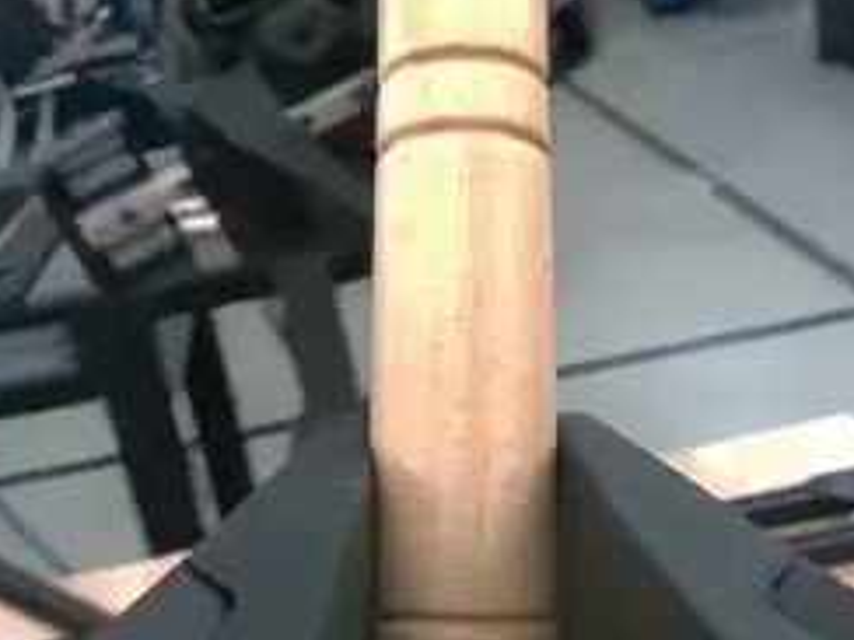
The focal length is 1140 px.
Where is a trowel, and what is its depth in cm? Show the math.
Location: (463, 302)
Endpoints: (372, 384), (554, 384)
Apparent size = 554 - 372 = 182 px
Actual size ≈ 1.6 cm
Distance = focal length * actual size / apparent size = 1140 * 1.6 / 182 = 10.0 cm
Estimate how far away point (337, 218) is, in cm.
30.6
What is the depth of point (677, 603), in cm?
7.3
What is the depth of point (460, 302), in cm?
9.7
